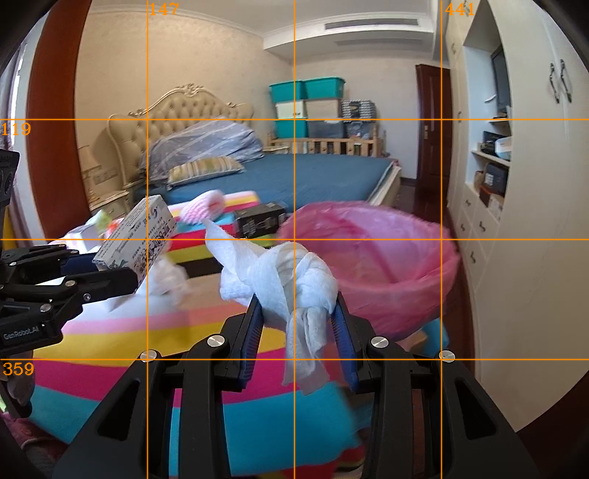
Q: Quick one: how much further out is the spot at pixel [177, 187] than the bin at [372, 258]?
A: 0.97 m
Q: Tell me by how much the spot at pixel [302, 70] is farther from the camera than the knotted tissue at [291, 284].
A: 3.36 m
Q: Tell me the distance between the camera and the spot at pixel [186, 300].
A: 0.23 m
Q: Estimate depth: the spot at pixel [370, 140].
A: 2.82 m
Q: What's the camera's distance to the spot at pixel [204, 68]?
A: 2.03 m
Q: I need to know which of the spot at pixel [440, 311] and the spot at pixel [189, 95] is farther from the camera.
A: the spot at pixel [189, 95]
